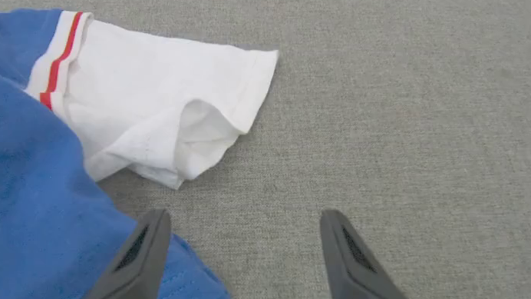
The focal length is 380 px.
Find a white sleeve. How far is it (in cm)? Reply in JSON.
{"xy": [165, 116], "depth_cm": 16.3}
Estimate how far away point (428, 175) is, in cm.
19.1
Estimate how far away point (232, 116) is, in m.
0.203
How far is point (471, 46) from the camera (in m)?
0.254
